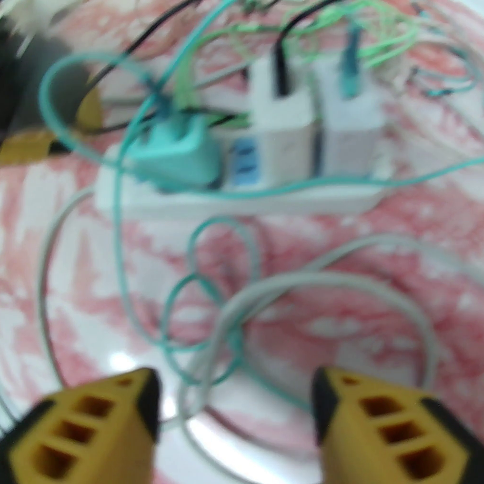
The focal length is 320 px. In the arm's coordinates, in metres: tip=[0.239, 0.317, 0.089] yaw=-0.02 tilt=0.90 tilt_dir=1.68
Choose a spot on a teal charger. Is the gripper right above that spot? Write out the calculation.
Teal charger: at (175, 155)
Where the gripper would land: (265, 376)
Error right in the image ≈ -0.033 m
Error up in the image ≈ 0.099 m
Image right, in the arm's axes = (cos(yaw), sin(yaw)) = (cos(-0.02), sin(-0.02)) = (1.000, -0.020)
Image up, in the arm's axes = (-sin(yaw), cos(yaw)) = (0.020, 1.000)
Move = error right · image right + error up · image up = -0.033 · (1.000, -0.020) + 0.099 · (0.020, 1.000) = (-0.031, 0.100) m
New position = tip + move = (0.239, 0.317) + (-0.031, 0.100) = (0.208, 0.417) m
Length of the move = √((-0.031)² + 0.100²) = 0.105 m
Lined up (within 0.02 m)? 0.105 ≥ 0.02, so no
